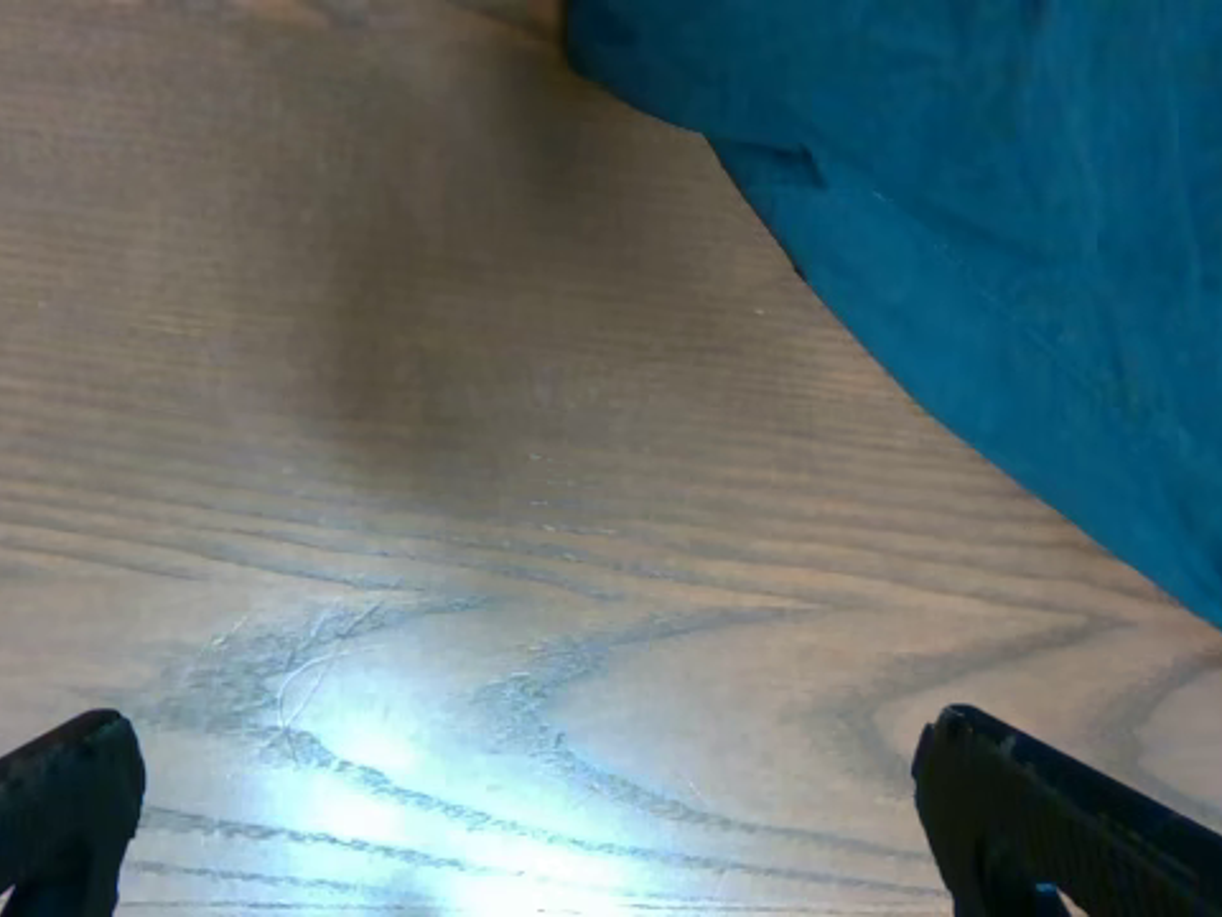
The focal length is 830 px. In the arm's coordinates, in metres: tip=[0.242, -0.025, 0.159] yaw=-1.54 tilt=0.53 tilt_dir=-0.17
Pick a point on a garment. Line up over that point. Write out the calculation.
Garment: pixel (1032, 169)
Going straight down, the gripper lands at: (468, 596)
Offset right in the image ≈ 0.197 m
Offset up in the image ≈ 0.150 m
Image right, in the arm's axes = (cos(yaw), sin(yaw)) = (cos(-1.54), sin(-1.54)) = (0.031, -1.000)
Image up, in the arm's axes = (-sin(yaw), cos(yaw)) = (1.000, 0.031)
Move = offset right * image right + offset up * image up = 0.197 * (0.031, -1.000) + 0.150 * (1.000, 0.031) = (0.156, -0.192) m
New position = tip + move = (0.242, -0.025) + (0.156, -0.192) = (0.398, -0.217) m
Distance to move = sqrt(0.156^2 + (-0.192)^2) = 0.247 m
Lined up to begin with (within 0.02 m)? 0.247 >= 0.02, so no
